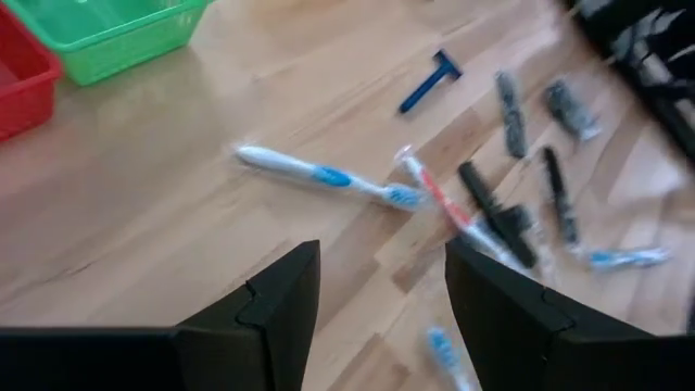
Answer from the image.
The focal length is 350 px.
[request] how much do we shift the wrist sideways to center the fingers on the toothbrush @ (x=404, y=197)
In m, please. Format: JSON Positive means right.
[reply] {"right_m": 0.038}
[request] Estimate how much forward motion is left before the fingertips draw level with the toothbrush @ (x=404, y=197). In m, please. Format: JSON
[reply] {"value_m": 0.196}
